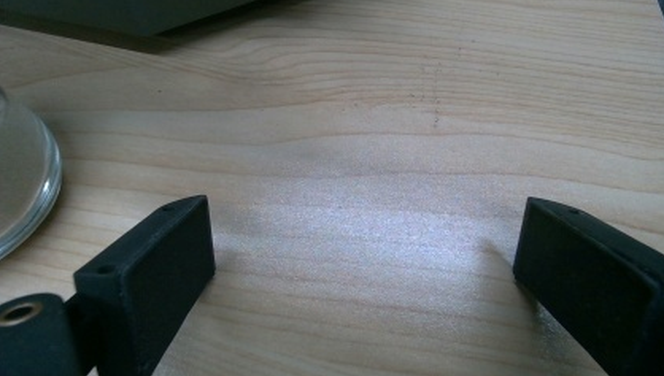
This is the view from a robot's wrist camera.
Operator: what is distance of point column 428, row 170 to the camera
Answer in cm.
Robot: 8.8 centimetres
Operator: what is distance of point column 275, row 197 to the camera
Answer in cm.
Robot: 8.5 centimetres
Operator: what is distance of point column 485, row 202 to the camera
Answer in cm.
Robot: 8.4 centimetres
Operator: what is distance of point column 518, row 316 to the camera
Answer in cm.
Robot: 7.1 centimetres
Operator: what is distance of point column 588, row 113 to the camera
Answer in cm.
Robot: 9.8 centimetres
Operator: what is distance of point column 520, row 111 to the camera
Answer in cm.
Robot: 9.8 centimetres
